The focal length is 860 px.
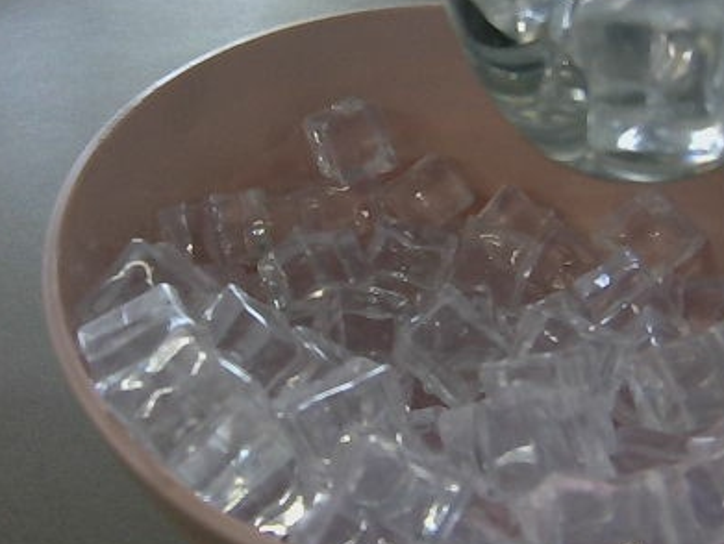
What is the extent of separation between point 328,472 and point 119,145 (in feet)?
0.338

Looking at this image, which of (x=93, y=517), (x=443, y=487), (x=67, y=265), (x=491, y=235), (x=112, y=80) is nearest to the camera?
(x=443, y=487)

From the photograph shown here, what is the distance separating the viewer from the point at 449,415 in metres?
0.188

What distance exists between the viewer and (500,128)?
0.920 ft

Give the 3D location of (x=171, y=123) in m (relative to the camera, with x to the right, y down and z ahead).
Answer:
(-0.053, -0.041, 0.236)

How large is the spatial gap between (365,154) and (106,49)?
9.40 inches

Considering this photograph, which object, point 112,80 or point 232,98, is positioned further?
point 112,80

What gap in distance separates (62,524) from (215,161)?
0.111 meters

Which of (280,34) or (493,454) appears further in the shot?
(280,34)

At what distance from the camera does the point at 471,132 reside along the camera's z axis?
282mm

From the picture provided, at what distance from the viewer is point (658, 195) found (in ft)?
0.867

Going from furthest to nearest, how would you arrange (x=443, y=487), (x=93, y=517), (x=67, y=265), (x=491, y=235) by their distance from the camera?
1. (x=491, y=235)
2. (x=93, y=517)
3. (x=67, y=265)
4. (x=443, y=487)

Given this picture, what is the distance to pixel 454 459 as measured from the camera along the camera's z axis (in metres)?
0.173

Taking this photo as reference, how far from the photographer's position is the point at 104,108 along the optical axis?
40.8 centimetres

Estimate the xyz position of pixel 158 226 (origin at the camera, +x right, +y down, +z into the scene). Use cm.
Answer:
(-5.6, -1.2, 23.6)

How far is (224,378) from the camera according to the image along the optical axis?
0.180m

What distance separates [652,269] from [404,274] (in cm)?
7.3

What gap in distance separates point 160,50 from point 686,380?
1.112 feet

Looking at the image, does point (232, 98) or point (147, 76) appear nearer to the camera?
point (232, 98)

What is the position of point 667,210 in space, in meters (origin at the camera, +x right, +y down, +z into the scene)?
(0.093, -0.019, 0.260)

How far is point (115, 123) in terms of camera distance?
21.8 cm

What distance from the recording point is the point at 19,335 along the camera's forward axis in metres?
0.300
